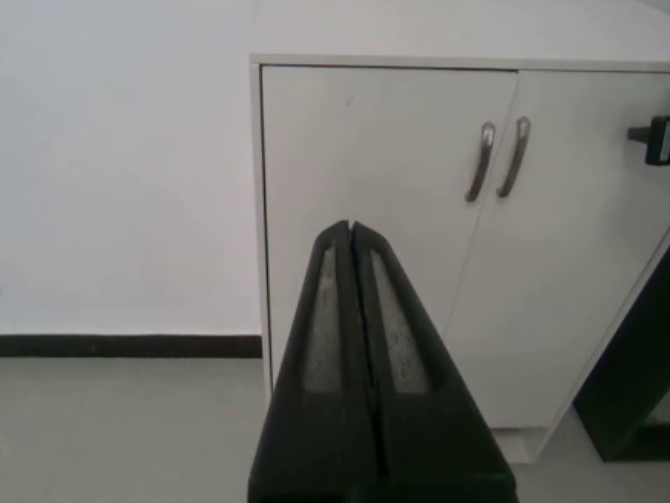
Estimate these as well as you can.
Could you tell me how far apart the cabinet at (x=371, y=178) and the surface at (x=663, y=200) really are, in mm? 341 mm
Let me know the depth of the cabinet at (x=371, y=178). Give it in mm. 533 mm
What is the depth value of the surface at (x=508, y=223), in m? 0.590 m
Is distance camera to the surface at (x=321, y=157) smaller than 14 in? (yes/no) No
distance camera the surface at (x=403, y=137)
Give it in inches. 19.9 in
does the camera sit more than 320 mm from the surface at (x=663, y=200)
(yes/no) Yes
